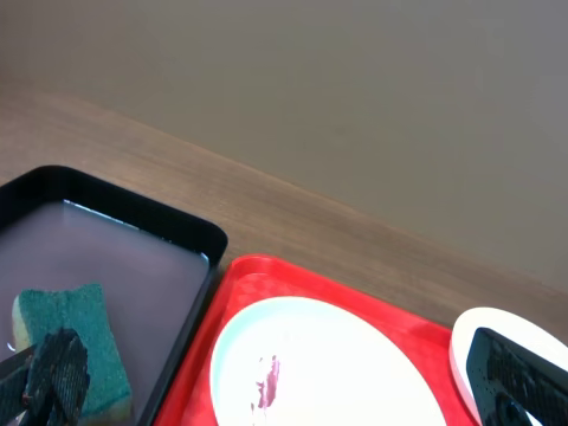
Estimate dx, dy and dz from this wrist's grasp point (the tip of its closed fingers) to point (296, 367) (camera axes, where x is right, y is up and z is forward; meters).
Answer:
(0.012, -0.089, 0.211)

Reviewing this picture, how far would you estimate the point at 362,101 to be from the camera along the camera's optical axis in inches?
21.94

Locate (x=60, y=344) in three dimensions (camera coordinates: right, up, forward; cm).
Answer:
(-5.0, -3.0, 8.5)

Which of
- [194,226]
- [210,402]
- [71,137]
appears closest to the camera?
[210,402]

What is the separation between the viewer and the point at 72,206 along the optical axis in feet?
1.198

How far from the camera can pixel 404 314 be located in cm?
40.2

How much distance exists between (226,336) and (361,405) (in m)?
0.119

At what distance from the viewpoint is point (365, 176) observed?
608mm

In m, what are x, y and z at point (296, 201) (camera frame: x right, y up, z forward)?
(0.018, 0.017, 0.568)

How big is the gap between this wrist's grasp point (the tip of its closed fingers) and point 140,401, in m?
0.187

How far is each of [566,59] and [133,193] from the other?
56.9 cm

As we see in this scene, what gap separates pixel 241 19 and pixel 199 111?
5.73 inches

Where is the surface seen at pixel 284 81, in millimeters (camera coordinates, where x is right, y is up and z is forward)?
(1, 191, 555)

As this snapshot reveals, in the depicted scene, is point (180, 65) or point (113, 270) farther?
point (180, 65)

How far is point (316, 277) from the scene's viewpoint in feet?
1.304

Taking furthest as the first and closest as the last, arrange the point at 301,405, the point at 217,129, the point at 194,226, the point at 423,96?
the point at 217,129
the point at 423,96
the point at 194,226
the point at 301,405

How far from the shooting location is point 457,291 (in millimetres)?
520

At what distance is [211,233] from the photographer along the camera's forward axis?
363 millimetres

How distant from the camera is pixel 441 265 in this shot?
568mm

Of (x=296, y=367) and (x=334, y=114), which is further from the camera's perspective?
(x=334, y=114)

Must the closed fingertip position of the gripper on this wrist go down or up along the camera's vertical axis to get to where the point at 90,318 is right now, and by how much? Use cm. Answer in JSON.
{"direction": "down", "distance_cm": 3.3}

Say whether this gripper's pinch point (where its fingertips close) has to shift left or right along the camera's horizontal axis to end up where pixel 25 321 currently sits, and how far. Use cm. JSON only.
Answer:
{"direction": "left", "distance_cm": 15.0}

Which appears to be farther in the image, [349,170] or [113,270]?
[349,170]

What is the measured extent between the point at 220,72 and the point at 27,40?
0.967 feet

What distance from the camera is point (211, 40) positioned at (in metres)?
0.540

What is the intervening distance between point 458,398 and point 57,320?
33.4cm

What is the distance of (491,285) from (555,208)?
166 millimetres
